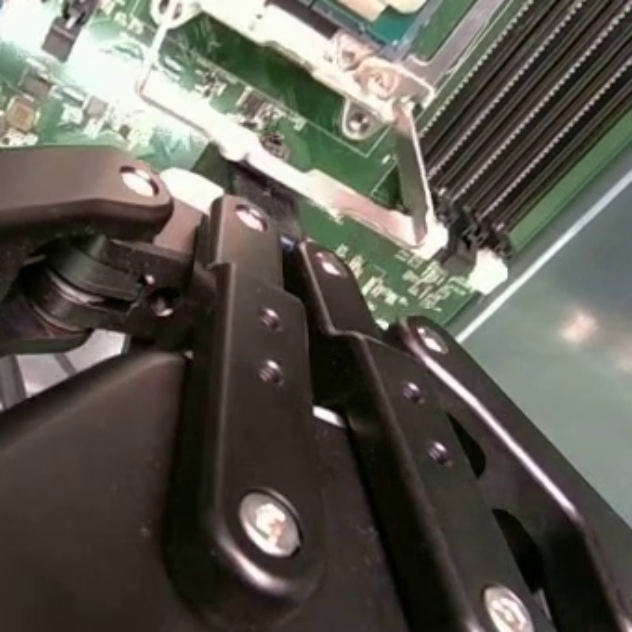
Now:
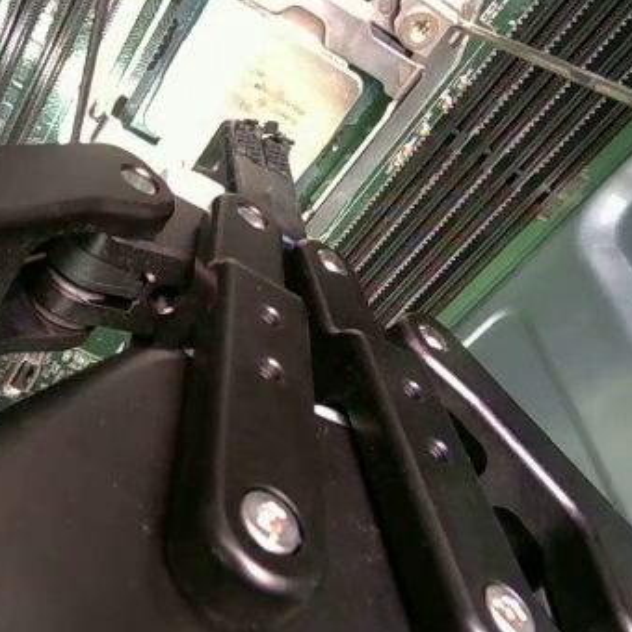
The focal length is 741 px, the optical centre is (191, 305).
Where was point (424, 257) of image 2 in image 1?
[566, 94]
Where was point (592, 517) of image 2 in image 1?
on the gripper
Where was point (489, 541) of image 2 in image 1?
on the gripper
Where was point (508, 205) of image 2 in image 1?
out of view
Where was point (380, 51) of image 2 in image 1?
out of view
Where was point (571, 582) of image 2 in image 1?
on the gripper
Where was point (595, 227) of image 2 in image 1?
out of view
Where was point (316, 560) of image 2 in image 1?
on the gripper
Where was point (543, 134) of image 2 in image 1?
out of view
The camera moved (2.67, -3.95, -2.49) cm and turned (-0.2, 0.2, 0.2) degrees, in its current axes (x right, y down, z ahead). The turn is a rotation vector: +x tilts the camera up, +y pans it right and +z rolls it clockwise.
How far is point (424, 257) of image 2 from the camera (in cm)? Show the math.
Same point in image 1: (566, 94)
Lens distortion: small
Corrected for the turn = (566, 94) rotated by (0.2, -0.2, -0.2) degrees = (562, 90)
Parallax in y = 90 - 257 = -167 px
Pixels from centre = 90 - 305 = -215 px
Depth = (focal length × move down - pixels from centre × move ahead) / parallax = (741 × (-3.95) - (-215) × (-2.49)) / (-167) = (-2926.95 - 535.35) / (-167) = -3462.3 / (-167) = 20.7 cm
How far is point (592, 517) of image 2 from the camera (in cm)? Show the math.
Same point in image 1: it moves with the camera, so can't triangulate
Depth ≈ 10.3 cm
